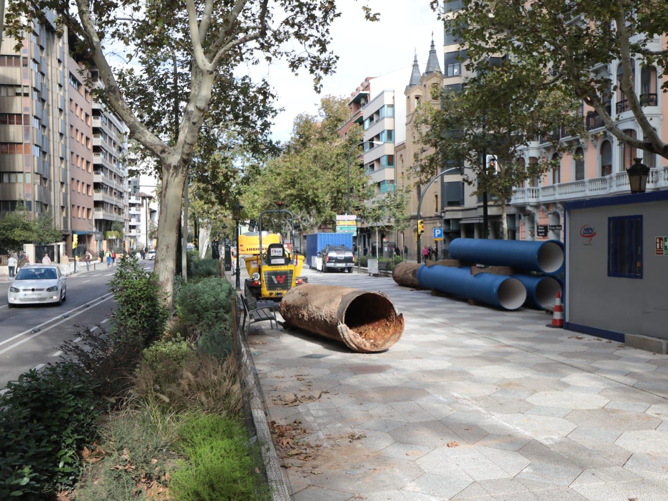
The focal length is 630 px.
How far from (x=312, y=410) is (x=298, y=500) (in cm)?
253

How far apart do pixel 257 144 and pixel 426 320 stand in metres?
7.71

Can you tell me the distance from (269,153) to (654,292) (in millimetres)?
12697

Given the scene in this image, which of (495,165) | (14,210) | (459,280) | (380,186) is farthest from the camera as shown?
(380,186)

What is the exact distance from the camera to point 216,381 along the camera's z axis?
6.25 m

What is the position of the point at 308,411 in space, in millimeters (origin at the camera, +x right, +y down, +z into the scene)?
(-292, 1880, 7402)

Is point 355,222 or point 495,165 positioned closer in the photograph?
point 495,165

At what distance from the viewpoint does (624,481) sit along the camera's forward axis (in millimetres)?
5084

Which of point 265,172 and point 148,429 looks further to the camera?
point 265,172

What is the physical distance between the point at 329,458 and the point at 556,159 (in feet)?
126

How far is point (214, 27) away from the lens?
52.3 ft

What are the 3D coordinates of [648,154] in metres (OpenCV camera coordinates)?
(16.19, -4.95, 32.19)

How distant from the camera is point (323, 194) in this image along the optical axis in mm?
52152

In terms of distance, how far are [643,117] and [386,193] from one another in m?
39.5

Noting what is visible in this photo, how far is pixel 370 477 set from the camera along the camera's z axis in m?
5.30

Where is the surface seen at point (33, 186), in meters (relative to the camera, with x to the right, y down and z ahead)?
(-26.27, -5.58, 55.90)

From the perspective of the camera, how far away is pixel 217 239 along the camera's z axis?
59883 mm

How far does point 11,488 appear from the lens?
11.9 ft

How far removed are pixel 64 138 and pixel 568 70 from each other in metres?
61.9

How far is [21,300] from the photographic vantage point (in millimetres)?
21696

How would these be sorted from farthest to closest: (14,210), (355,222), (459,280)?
(14,210), (355,222), (459,280)

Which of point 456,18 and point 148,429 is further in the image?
point 456,18

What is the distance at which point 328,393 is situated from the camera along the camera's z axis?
8.22m
